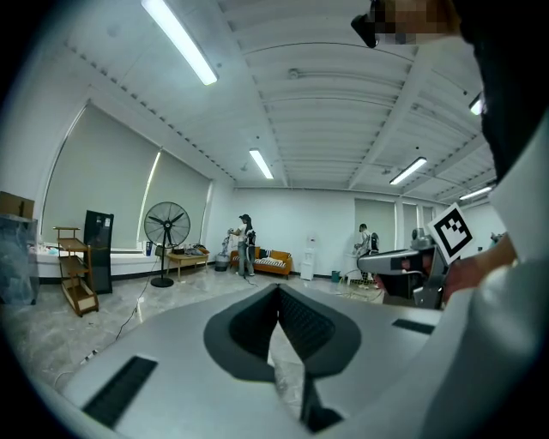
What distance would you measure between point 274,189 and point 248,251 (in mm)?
2263

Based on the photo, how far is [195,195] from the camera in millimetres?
3173

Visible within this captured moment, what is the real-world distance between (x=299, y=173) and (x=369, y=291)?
349.3 centimetres

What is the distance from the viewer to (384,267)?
0.575 ft

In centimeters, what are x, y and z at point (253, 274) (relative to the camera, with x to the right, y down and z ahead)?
(-52.2, 136.1, 314.9)

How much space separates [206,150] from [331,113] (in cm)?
277.2

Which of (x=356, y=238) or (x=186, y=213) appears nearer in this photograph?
(x=186, y=213)

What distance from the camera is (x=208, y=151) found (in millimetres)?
2748

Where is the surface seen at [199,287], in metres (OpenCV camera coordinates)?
(-1.345, 1.196, 2.007)

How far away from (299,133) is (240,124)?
1.05m

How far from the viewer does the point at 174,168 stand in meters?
2.44

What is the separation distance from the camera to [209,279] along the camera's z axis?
2.53 metres

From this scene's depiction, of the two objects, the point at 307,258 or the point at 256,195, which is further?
the point at 256,195

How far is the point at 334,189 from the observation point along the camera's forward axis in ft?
11.99

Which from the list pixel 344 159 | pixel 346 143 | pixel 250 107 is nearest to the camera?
pixel 250 107

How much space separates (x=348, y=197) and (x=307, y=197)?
4.284 feet

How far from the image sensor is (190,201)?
3046 mm

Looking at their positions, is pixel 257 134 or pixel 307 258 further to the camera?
pixel 307 258

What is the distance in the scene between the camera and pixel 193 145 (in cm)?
249.5

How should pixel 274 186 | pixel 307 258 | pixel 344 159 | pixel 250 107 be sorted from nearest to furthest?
pixel 250 107, pixel 344 159, pixel 307 258, pixel 274 186

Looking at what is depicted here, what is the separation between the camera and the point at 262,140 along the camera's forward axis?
2.30m

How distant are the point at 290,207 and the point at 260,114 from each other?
2832 mm

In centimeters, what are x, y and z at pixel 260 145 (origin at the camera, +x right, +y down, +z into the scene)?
(-28.5, -160.1, 247.6)
